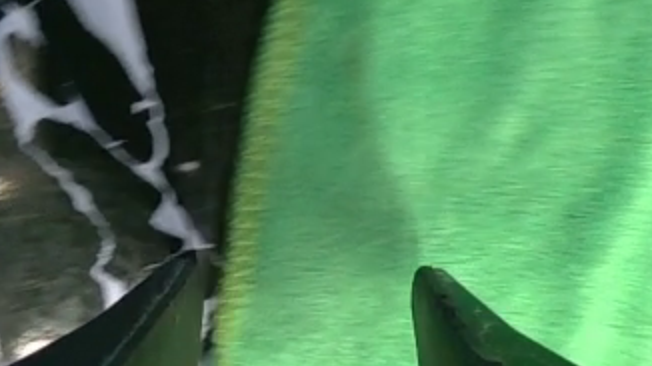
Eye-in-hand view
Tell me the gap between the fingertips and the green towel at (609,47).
7.3 centimeters
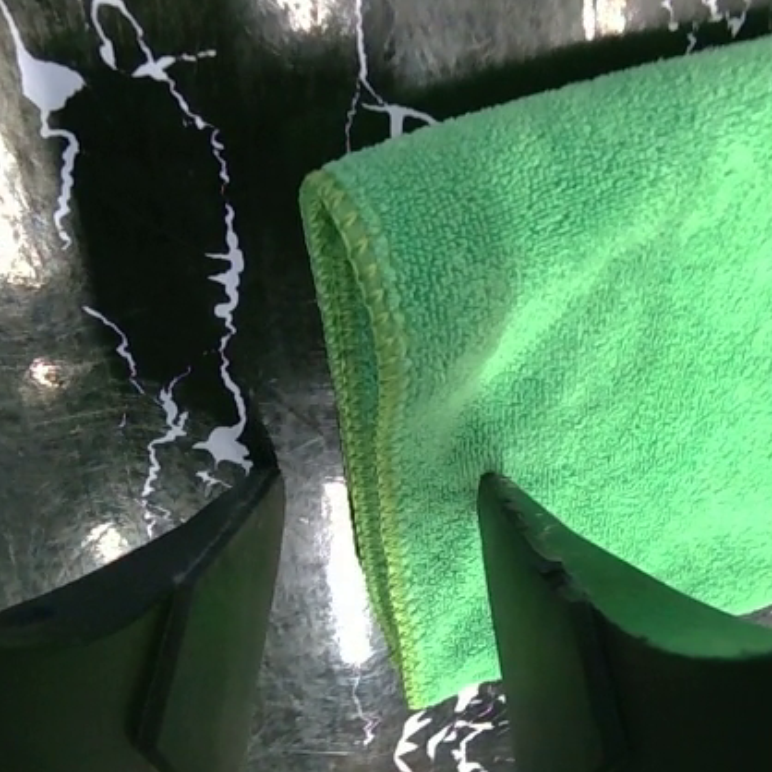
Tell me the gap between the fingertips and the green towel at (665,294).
6.8 centimeters
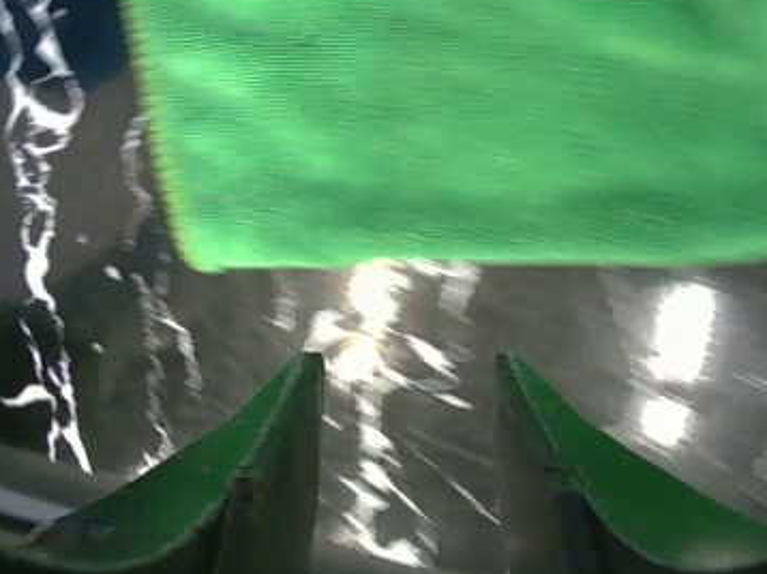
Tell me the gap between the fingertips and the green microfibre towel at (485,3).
11.6 centimeters
